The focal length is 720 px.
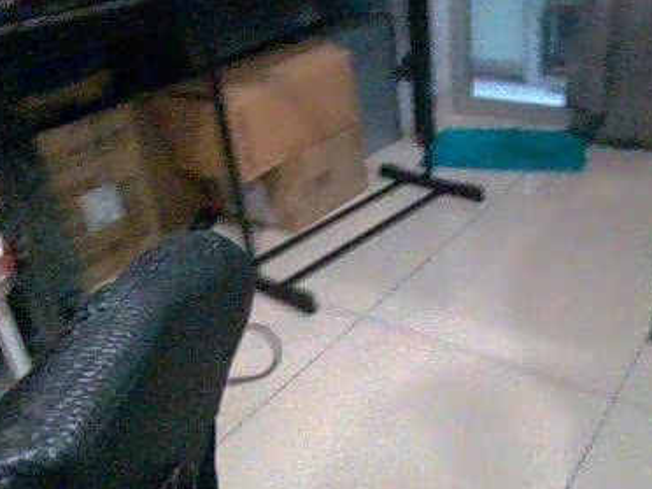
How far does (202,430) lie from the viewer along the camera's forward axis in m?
0.083

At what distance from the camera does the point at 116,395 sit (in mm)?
69

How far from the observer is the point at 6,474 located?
63mm

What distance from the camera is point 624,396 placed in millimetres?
1186

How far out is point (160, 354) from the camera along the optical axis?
0.246ft

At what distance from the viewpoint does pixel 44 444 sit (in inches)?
2.51

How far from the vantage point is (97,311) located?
0.076m

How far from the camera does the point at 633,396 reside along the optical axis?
1.183 m

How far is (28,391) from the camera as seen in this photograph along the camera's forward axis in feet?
0.223
